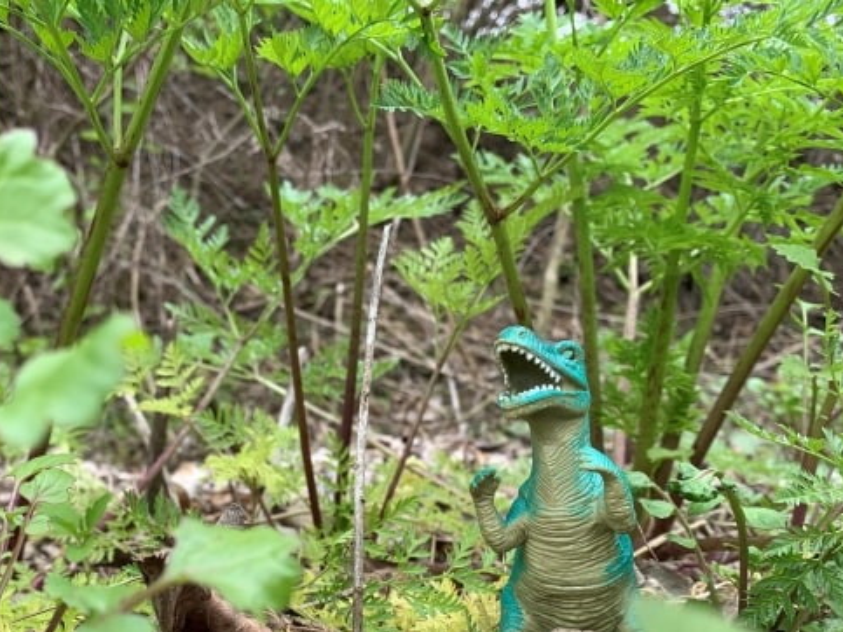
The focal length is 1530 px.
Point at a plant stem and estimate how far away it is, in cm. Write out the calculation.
Location: (281, 269)
Edges: (243, 14), (316, 528)
Apparent size = sqrt((316 - 243)**2 + (528 - 14)**2) = 519 px
True size ~ 21.0 cm
Depth = focal length * true size / apparent size = 1530 * 21.0 / 519 = 61.9 cm
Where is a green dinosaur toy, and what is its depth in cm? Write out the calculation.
Location: (559, 514)
Edges: (527, 329), (576, 629)
Apparent size = sqrt((576 - 527)**2 + (629 - 329)**2) = 304 px
True size ~ 11.2 cm
Depth = focal length * true size / apparent size = 1530 * 11.2 / 304 = 56.4 cm
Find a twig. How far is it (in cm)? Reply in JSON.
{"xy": [360, 454], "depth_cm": 54.5}
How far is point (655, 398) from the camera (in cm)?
67.5
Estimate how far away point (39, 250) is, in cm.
37.4
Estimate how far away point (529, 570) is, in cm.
57.2
